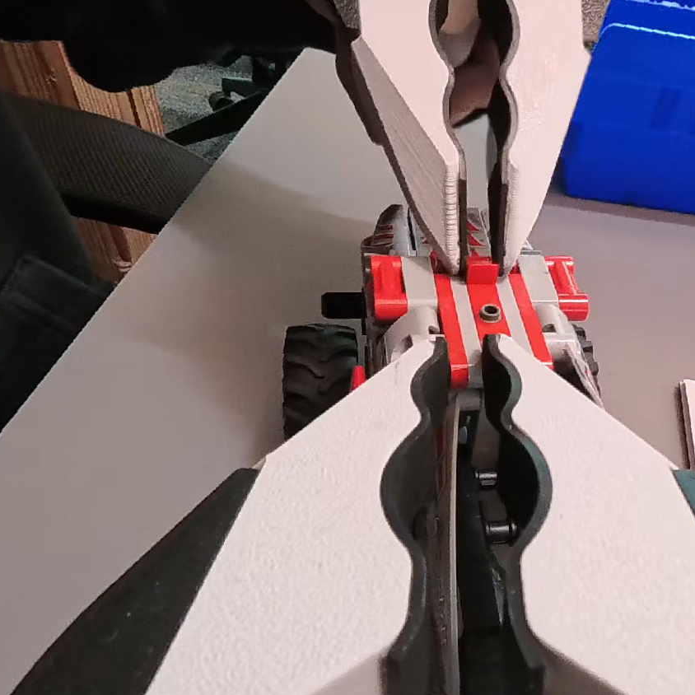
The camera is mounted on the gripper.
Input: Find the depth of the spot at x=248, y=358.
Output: About 308 millimeters
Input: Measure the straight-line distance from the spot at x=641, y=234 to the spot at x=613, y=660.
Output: About 359 millimeters
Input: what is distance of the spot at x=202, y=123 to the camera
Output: About 1640 millimeters
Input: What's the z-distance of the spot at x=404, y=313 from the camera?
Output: About 167 millimeters
